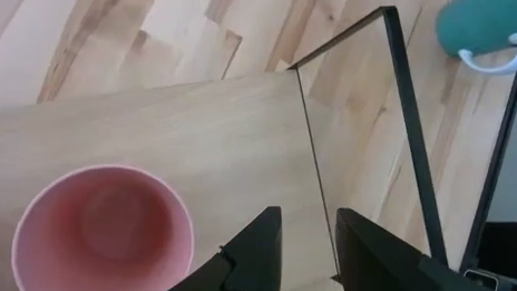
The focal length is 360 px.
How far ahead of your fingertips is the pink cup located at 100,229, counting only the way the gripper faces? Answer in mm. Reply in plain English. The pink cup located at 100,229 lies ahead of the gripper tips, along the gripper axis, by 140 millimetres.
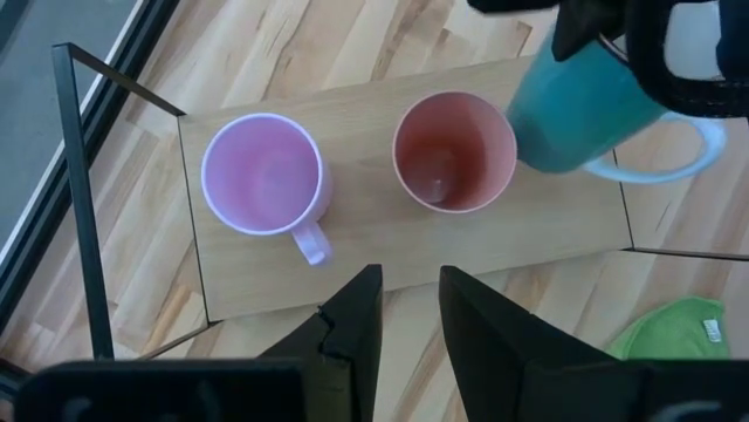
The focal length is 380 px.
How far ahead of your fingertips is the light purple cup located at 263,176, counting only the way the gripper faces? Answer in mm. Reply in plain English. The light purple cup located at 263,176 lies ahead of the gripper tips, along the gripper axis, by 248 millimetres.
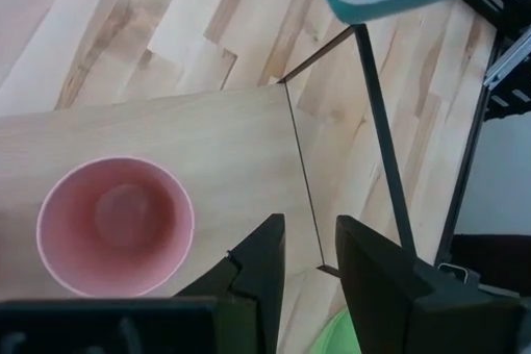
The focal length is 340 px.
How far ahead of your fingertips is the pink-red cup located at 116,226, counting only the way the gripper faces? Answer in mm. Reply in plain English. The pink-red cup located at 116,226 lies ahead of the gripper tips, along the gripper axis, by 155 millimetres.
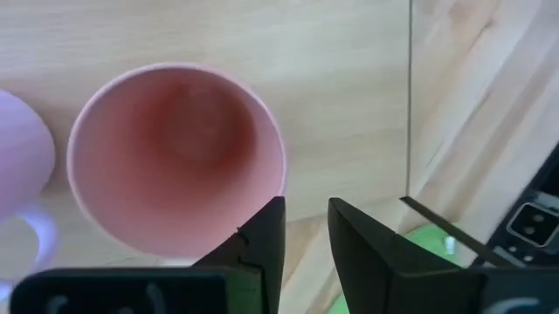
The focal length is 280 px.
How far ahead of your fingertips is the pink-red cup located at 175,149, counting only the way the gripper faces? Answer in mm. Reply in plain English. The pink-red cup located at 175,149 lies ahead of the gripper tips, along the gripper axis, by 102 millimetres.
